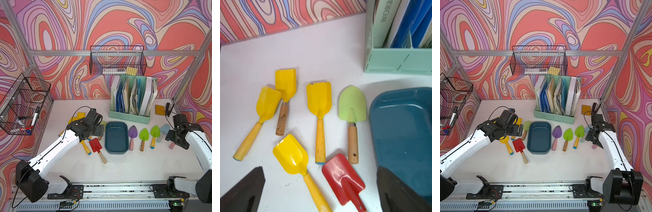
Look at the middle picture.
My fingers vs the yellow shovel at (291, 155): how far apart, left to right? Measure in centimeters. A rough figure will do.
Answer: 7 centimeters left
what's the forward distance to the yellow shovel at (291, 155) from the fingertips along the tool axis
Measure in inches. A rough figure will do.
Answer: ~6 inches
